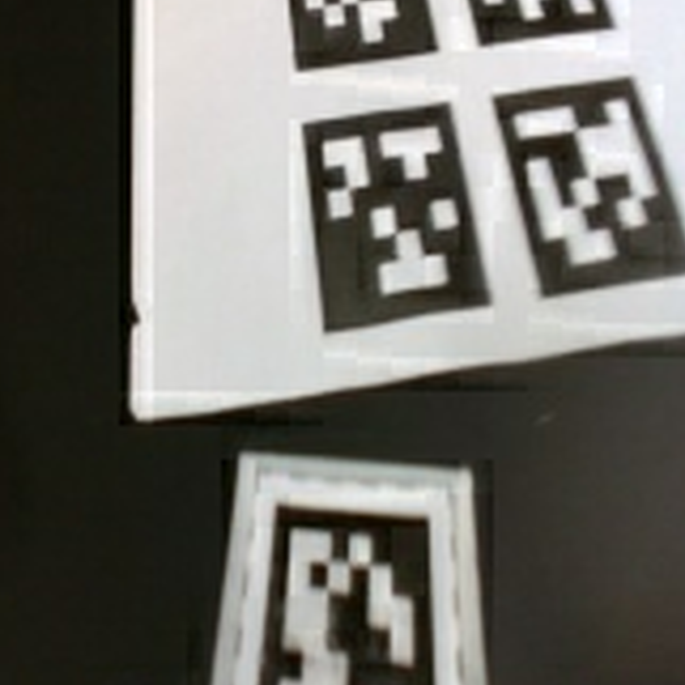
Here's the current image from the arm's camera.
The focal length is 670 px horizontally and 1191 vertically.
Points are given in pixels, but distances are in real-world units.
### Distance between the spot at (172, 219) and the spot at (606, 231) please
~5.0 inches

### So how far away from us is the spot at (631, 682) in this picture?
6.0 inches from the camera.

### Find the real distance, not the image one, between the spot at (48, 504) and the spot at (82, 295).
roughly 1.5 inches

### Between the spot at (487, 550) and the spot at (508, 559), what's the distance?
Roughly 0.2 inches.

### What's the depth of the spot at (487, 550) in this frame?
Roughly 6.4 inches.

